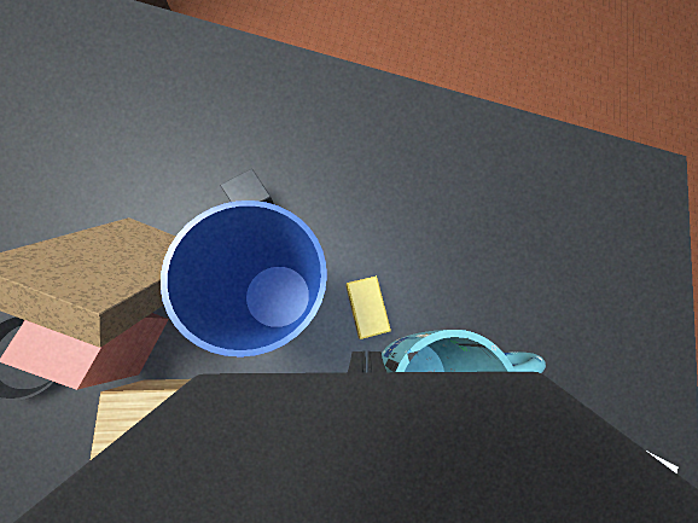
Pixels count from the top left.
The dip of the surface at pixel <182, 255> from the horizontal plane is 83 deg.
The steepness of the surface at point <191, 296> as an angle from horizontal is 83 deg.
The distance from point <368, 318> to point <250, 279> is 10 centimeters.
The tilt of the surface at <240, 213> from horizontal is 83 deg.
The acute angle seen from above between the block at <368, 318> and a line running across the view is 76 deg.
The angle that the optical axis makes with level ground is 76 deg.
